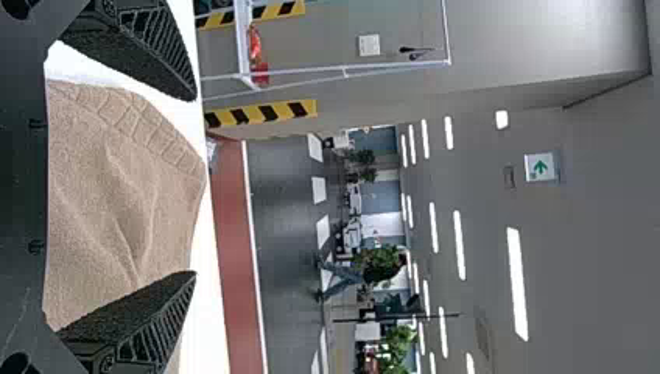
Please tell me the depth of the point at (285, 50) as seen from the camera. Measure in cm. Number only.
209.7
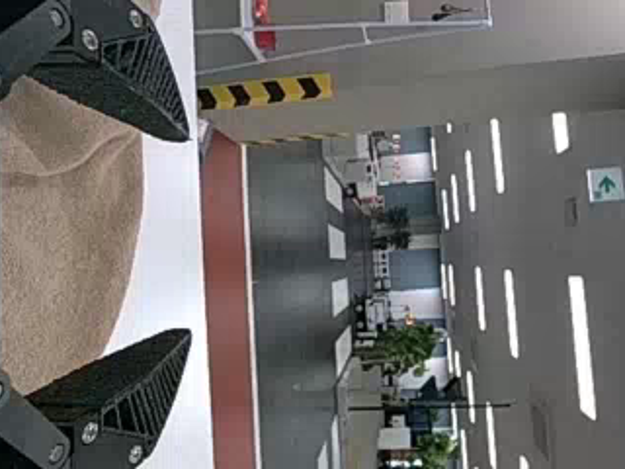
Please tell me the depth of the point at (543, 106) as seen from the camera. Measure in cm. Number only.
249.5
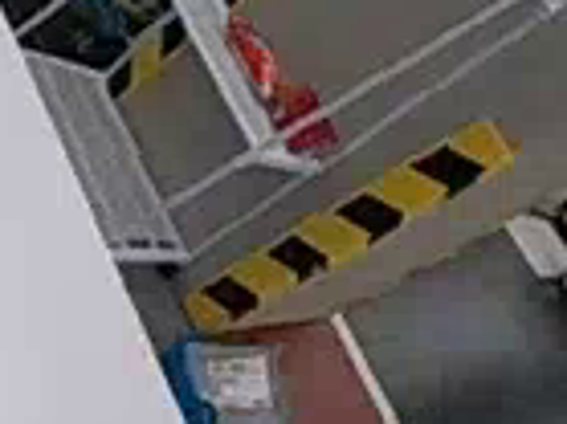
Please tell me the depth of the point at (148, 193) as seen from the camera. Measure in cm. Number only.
213.3
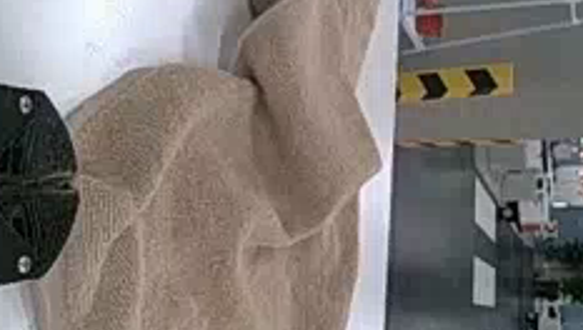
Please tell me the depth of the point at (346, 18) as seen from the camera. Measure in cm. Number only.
48.4
